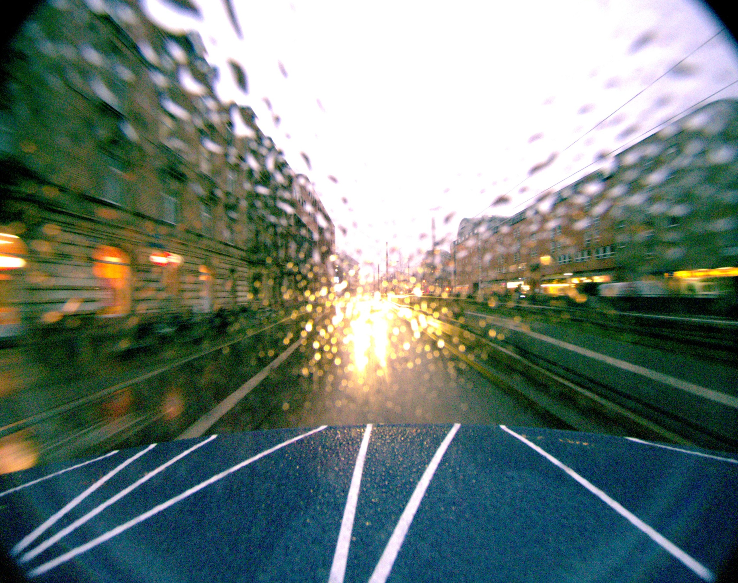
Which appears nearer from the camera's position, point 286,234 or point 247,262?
point 247,262

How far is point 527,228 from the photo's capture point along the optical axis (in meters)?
56.3

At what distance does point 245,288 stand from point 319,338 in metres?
14.2

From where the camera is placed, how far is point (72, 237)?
9078mm

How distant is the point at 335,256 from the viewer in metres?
75.0

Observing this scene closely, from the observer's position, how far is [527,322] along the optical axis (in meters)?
13.5

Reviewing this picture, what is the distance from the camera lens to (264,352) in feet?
25.6

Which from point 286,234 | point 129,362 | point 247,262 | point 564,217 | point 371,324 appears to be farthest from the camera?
point 564,217

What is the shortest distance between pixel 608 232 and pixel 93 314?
5297 centimetres

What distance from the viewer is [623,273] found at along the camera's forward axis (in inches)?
1398

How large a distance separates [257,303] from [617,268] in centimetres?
4638

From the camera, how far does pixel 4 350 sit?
7718mm

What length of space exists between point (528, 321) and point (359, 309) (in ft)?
32.7

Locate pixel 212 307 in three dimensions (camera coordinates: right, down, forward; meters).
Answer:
(-10.58, 0.91, 17.42)

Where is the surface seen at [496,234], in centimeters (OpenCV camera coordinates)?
(3416, -1625, 6994)

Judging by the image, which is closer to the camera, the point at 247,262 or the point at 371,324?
the point at 371,324

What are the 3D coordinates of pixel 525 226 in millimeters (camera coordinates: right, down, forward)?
(34096, -14913, 57141)

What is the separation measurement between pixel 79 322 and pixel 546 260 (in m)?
61.7

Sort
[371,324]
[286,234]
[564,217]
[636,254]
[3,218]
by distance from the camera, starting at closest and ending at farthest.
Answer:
[3,218] → [371,324] → [286,234] → [636,254] → [564,217]

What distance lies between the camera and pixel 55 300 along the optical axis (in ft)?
28.2

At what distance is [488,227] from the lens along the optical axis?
79.1 meters

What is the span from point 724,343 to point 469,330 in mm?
8053

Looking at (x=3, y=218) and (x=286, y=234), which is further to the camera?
(x=286, y=234)
